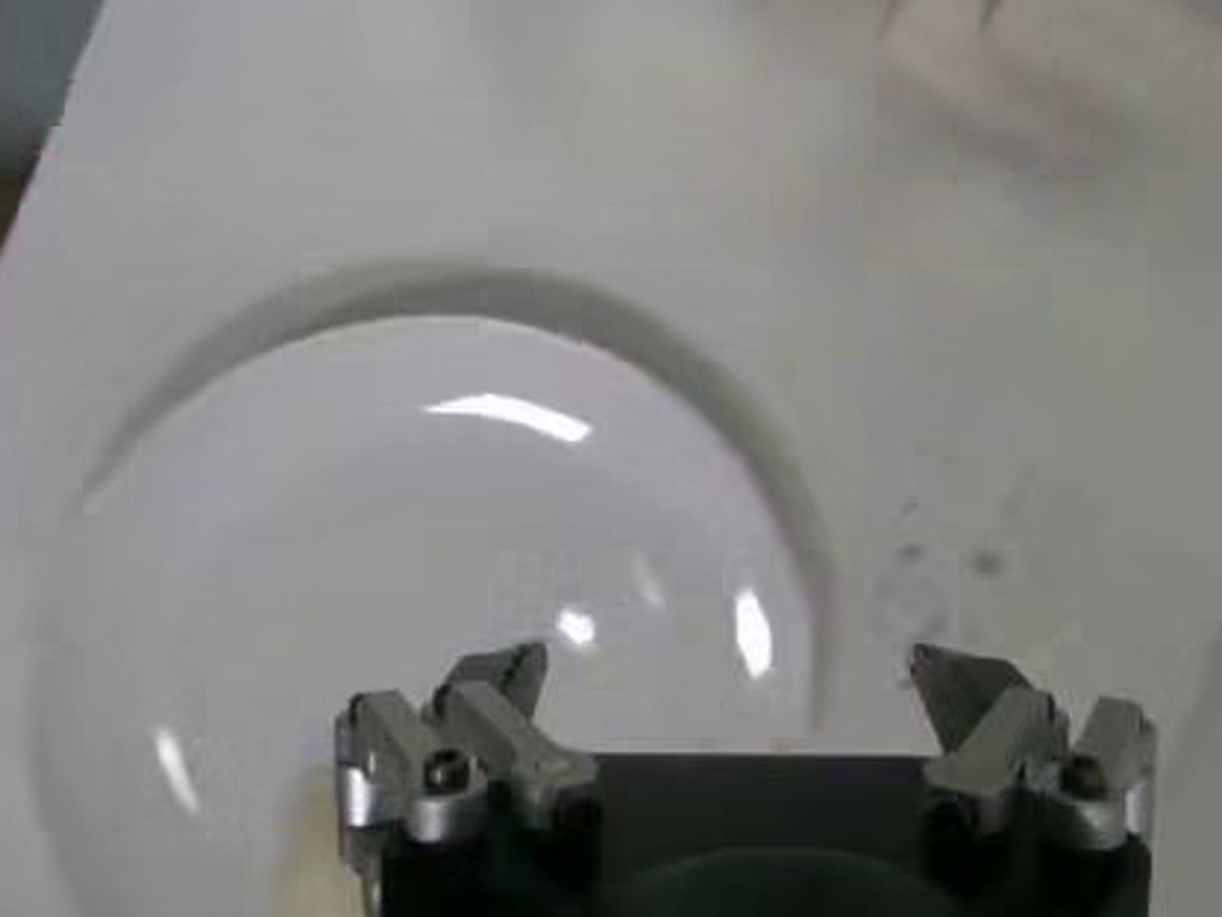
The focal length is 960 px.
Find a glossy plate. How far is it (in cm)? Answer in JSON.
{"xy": [436, 489], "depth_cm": 41.0}
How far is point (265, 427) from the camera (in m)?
0.383
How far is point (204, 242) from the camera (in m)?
0.387
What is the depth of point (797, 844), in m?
0.146
